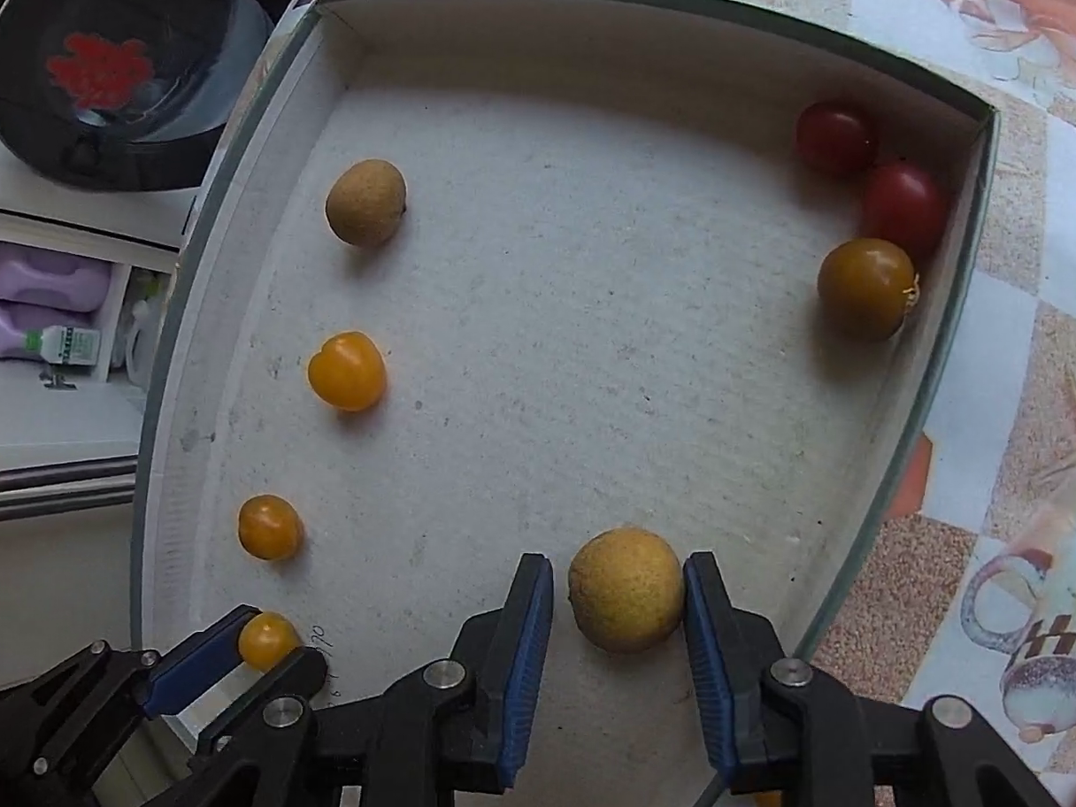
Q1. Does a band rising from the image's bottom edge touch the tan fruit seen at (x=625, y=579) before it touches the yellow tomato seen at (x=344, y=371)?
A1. Yes

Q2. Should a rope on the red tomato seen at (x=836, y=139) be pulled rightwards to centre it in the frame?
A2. No

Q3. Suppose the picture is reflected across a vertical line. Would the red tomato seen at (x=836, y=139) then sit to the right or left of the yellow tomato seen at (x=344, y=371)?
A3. Left

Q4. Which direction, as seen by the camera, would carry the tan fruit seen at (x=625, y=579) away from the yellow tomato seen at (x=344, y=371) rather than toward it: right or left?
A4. Right

